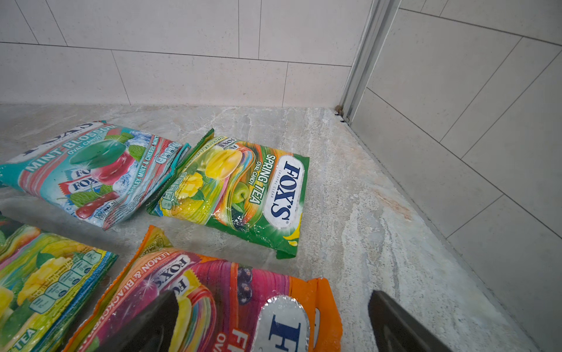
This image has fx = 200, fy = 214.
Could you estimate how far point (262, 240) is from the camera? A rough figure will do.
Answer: 18 centimeters
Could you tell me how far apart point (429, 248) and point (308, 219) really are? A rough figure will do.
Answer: 14 centimeters
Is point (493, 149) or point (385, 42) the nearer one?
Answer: point (493, 149)
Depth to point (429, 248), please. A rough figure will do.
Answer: 22 centimeters
